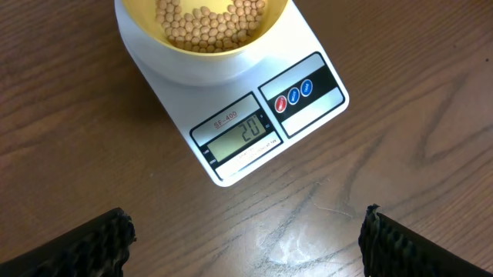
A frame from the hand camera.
What's the camera's distance to the display in mm? Return JSON.
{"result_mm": 226}
To grasp the display, what opening width is needed in mm? Return JSON.
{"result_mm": 18}
How long do you think the display is in mm? Return JSON.
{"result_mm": 51}
I'd like the distance from the camera to the white scale. (Unit: mm) Return JSON.
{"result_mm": 225}
